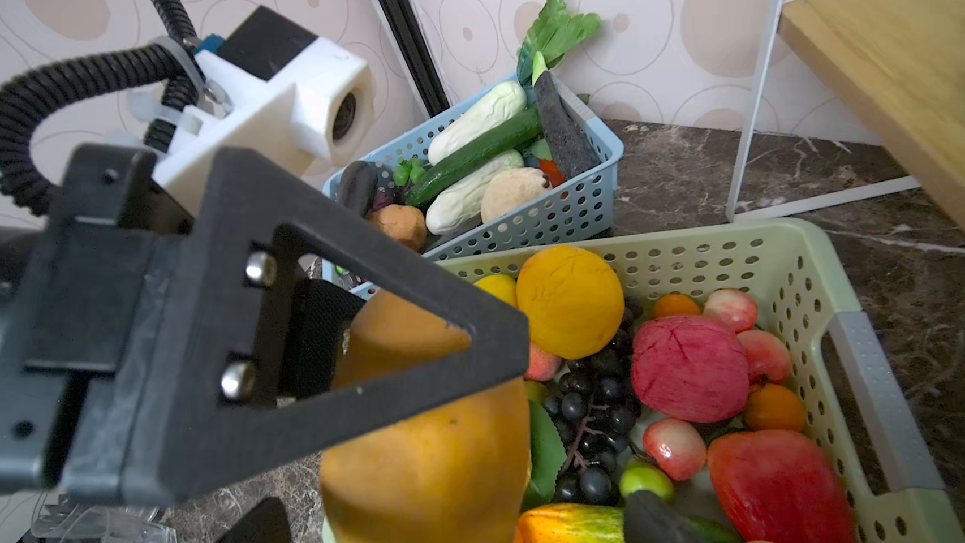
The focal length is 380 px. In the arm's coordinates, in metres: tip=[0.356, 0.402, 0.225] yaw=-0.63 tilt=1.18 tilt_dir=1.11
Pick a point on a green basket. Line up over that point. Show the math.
Green basket: pixel (856, 337)
Going straight down, the gripper lands at: (453, 513)
Offset right in the image: about 0.167 m
Offset up in the image: about 0.082 m
Image right, in the arm's axes = (cos(yaw), sin(yaw)) = (cos(-0.63), sin(-0.63)) = (0.808, -0.589)
Image up, in the arm's axes = (-sin(yaw), cos(yaw)) = (0.589, 0.808)
Move = offset right * image right + offset up * image up = 0.167 * (0.808, -0.589) + 0.082 * (0.589, 0.808) = (0.183, -0.032) m
New position = tip + move = (0.356, 0.402) + (0.183, -0.032) = (0.539, 0.370) m
Distance to move = sqrt(0.183^2 + (-0.032)^2) = 0.186 m
Already lined up (within 0.02 m)? 0.186 >= 0.02, so no
